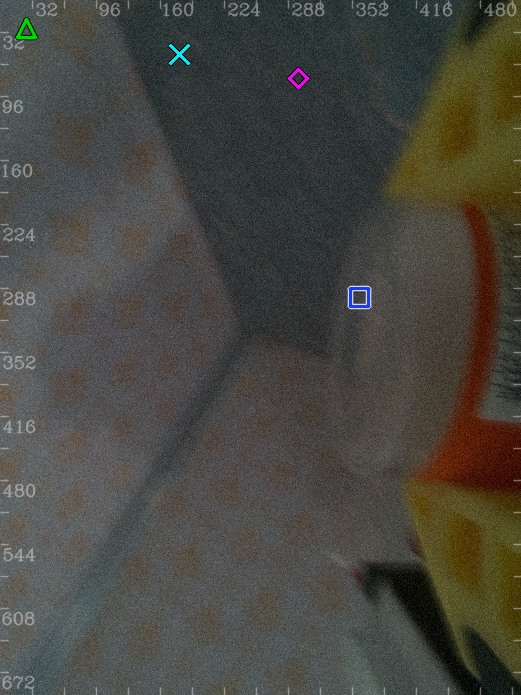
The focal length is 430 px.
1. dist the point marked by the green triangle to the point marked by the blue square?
About 426 millimeters.
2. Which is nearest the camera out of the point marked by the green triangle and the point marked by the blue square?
The point marked by the blue square.
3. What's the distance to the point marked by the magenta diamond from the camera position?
The depth is 361 millimeters.
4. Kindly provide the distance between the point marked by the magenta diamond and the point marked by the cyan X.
approx 124 millimeters
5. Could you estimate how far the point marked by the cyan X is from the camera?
I'd estimate 399 millimeters.
